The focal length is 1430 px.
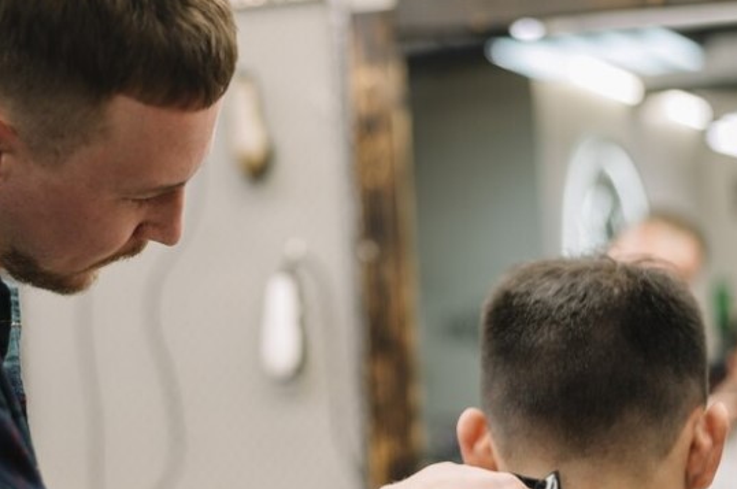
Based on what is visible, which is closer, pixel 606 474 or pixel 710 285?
pixel 606 474

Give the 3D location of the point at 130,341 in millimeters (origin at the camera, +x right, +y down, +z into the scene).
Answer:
(-715, 293, 4273)

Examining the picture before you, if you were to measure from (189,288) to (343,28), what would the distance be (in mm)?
888

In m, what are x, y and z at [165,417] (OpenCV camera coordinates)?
(-0.61, 0.51, 4.23)

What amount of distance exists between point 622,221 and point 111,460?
3.63m

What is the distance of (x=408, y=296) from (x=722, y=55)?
4.37 metres

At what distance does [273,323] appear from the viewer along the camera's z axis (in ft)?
13.4

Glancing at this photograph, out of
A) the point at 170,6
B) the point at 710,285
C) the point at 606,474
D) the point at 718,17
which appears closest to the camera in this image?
the point at 170,6

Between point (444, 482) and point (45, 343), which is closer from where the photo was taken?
point (444, 482)

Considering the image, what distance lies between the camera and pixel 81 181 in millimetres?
1144

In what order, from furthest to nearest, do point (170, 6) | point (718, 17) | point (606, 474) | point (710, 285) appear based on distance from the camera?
point (710, 285)
point (718, 17)
point (606, 474)
point (170, 6)

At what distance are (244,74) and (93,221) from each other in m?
3.06

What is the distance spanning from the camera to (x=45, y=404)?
4.33m

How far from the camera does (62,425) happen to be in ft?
14.2

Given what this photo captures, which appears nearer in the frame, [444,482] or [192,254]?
[444,482]

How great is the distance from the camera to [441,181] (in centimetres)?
613

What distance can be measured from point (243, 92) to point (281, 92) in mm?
117

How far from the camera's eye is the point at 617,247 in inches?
170

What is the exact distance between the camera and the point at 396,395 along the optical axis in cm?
404

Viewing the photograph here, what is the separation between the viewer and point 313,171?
417 cm

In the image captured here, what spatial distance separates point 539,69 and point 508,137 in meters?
0.42

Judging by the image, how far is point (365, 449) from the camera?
13.3 ft

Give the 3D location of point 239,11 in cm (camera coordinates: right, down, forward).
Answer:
(-38, -68, 421)
